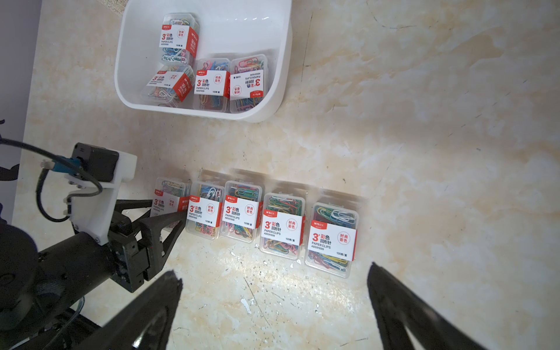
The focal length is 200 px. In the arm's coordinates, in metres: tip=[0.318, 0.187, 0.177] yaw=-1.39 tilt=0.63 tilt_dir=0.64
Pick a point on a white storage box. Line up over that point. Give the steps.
White storage box: at (259, 18)
Where the gripper would land: (312, 229)
Offset right in the picture ≈ -0.074 m
Offset up in the picture ≈ 0.270 m
Picture right, in the arm's axes = (cos(yaw), sin(yaw)) = (cos(-1.39), sin(-1.39)) = (0.180, -0.984)
Picture up, in the arm's axes = (-sin(yaw), cos(yaw)) = (0.984, 0.180)
Move = offset right * picture right + offset up * picture up = -0.074 * (0.180, -0.984) + 0.270 * (0.984, 0.180) = (0.252, 0.121) m
Goal = tip + move = (0.318, 0.187) + (0.252, 0.121) = (0.570, 0.308) m
Length of the move = sqrt(0.252^2 + 0.121^2) = 0.280 m
Lined up to begin with (within 0.02 m)? 0.280 >= 0.02, so no
